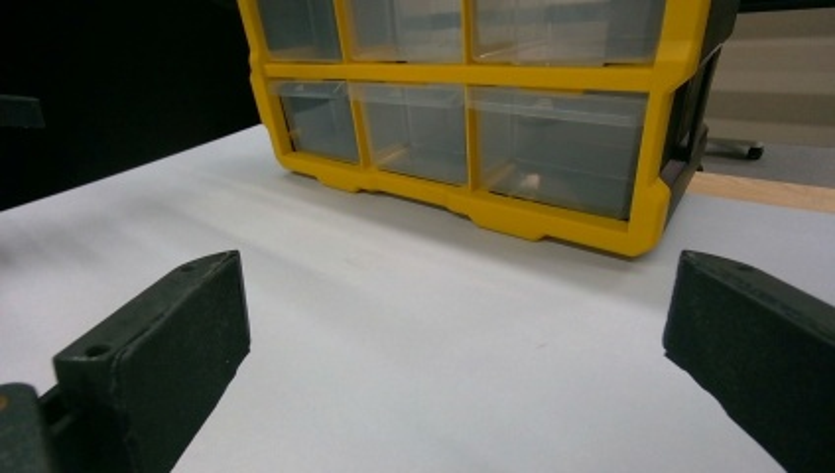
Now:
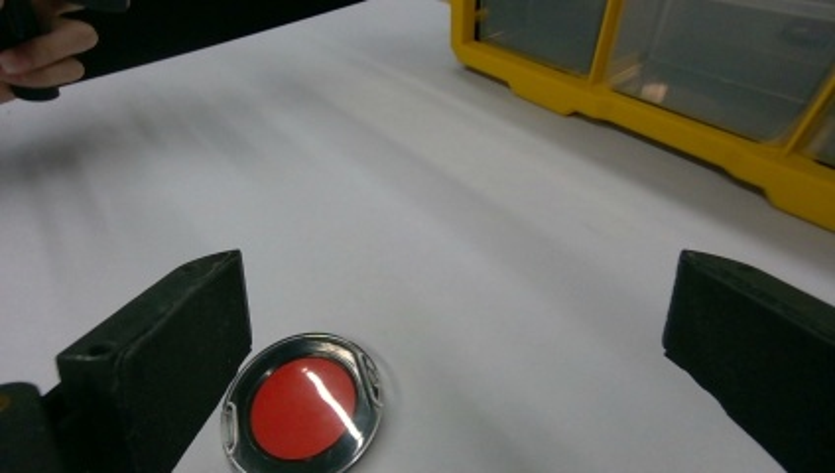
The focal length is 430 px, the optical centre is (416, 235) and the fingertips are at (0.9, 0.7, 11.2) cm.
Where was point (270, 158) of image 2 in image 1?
[116, 261]
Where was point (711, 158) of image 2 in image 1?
[438, 202]
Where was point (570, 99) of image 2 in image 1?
[353, 180]
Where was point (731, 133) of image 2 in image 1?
[442, 182]
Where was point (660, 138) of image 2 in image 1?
[410, 195]
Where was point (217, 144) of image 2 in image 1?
[70, 257]
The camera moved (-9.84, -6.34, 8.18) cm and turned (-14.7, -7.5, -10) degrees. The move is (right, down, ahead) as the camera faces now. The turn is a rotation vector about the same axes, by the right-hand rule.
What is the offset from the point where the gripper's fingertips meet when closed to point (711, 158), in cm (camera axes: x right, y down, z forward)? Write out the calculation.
In image 1: (438, 202)
Lens distortion: small
Without the rotation = (438, 202) rotated by (14.7, 7.5, 10) degrees = (514, 95)
Shift in x = 514 - 711 = -197 px
Pixels from centre = 514 - 416 = 98 px
Depth = (focal length * move right - pixels from centre * move ahead) / shift = (430 * (-9.84) - 98 * 8.18) / (-197) = (-4231.2 - 801.64) / (-197) = -5032.84 / (-197) = 25.5 cm
Right of the camera: about 17.7 cm
Down from the camera: about -4.6 cm
From the fingertips = (right, down, depth) - fingertips = (17.7, -4.6, 25.5) - (0.9, 0.7, 11.2) = (16.8, -5.3, 14.3) cm
If I closed now, would that point be between the fingertips? no
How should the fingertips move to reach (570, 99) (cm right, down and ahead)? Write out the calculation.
In image 1: (353, 180)
Lens distortion: small
Without the rotation = (353, 180) rotated by (14.7, 7.5, 10) degrees = (428, 57)
Shift in x = 428 - 570 = -142 px
Pixels from centre = 428 - 416 = 12 px
Depth = (focal length * move right - pixels from centre * move ahead) / shift = (430 * (-9.84) - 12 * 8.18) / (-142) = (-4231.2 - 98.16) / (-142) = -4329.36 / (-142) = 30.5 cm
Right of the camera = (x - centre x) * depth / focal length = (570 - 416) * 30.5 / 430 = 10.9 cm
Down from the camera = (y - centre y) * depth / focal length = (99 - 235) * 30.5 / 430 = -9.6 cm
From the fingertips = (right, down, depth) - fingertips = (10.9, -9.6, 30.5) - (0.9, 0.7, 11.2) = (10.0, -10.3, 19.3) cm
If I closed now, would that point be between the fingertips? no
